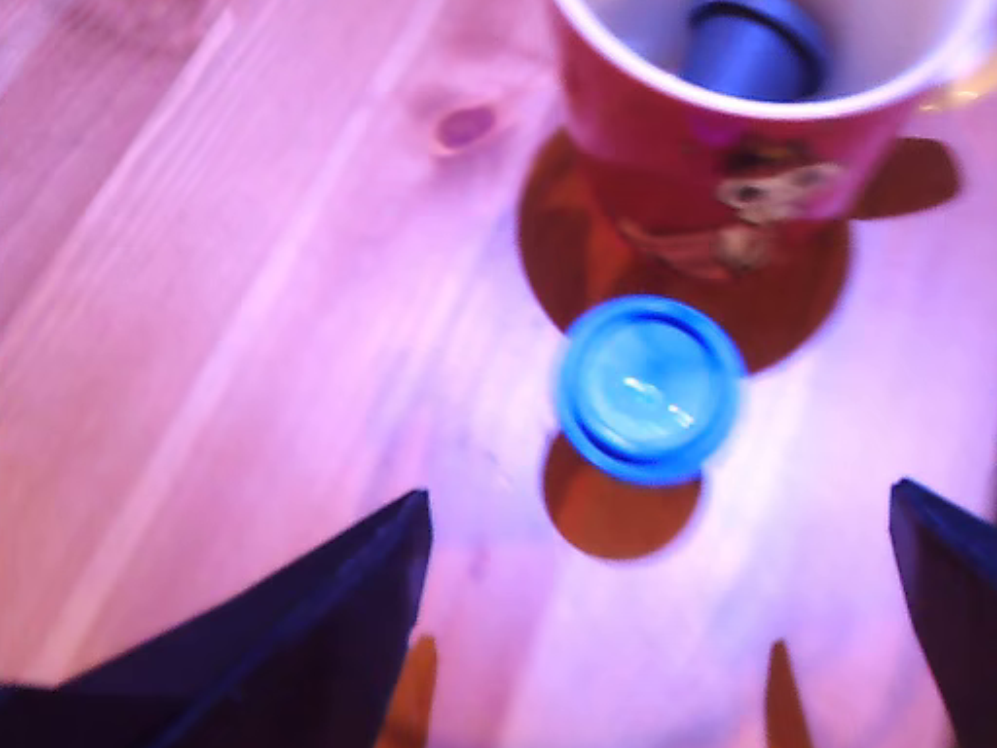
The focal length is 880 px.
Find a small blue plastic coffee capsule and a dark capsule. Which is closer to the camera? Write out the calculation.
Small blue plastic coffee capsule: pixel (647, 386), depth ≈ 15.6 cm
Dark capsule: pixel (758, 36), depth ≈ 19.6 cm
Compare the depths: 15.6 < 19.6
Closer to the camera: small blue plastic coffee capsule
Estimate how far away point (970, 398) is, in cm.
20.7
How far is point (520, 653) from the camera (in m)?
0.181
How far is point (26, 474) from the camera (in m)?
0.188
